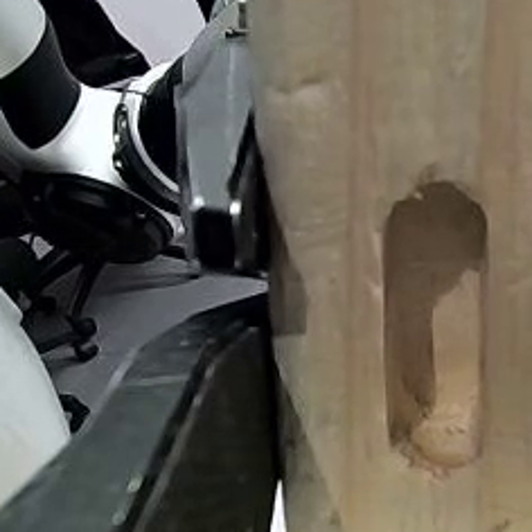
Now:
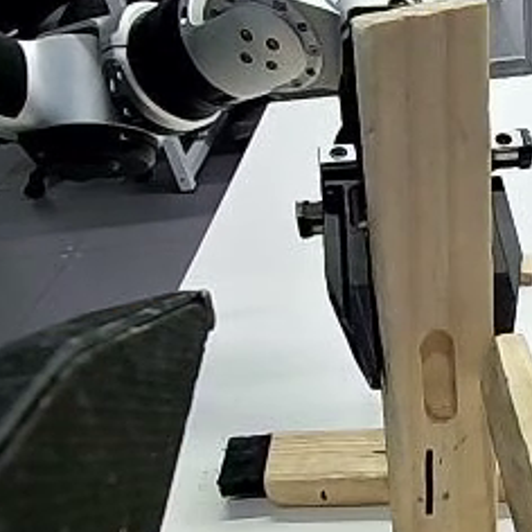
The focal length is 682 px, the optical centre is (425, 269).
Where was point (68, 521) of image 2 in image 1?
on the gripper
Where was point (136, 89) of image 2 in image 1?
moved
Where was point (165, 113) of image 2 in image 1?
moved
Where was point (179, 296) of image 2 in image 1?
on the gripper
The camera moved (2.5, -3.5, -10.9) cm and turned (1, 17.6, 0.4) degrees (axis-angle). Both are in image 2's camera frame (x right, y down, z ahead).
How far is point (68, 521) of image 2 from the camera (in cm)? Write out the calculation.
In image 1: it moves with the camera, so can't triangulate
Depth by eye ≈ 6.6 cm
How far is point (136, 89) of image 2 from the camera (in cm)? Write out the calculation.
In image 1: it moved, so can't triangulate
Depth by eye ≈ 34.3 cm
